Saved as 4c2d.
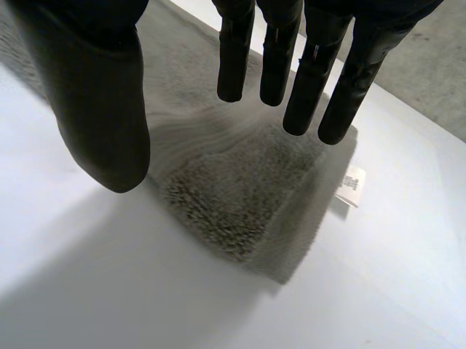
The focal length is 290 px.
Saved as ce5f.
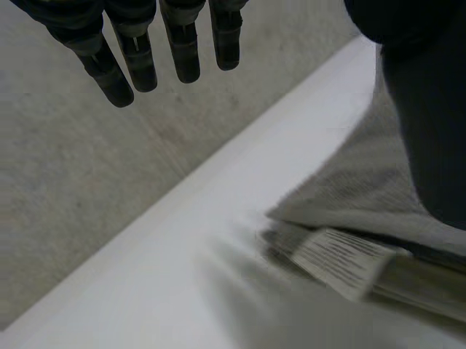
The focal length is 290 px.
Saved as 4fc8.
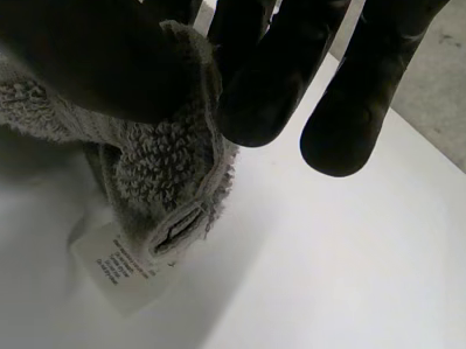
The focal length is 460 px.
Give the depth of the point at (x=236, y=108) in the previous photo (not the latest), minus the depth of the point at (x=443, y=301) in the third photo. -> 384 mm.
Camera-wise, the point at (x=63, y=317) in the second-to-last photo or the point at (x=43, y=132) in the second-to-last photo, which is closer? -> The point at (x=63, y=317) in the second-to-last photo.
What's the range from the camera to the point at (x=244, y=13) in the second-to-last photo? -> 699 mm.
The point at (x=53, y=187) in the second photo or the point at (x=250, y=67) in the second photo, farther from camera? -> The point at (x=250, y=67) in the second photo.
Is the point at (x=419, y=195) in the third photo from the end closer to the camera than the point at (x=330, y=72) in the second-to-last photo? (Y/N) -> Y.
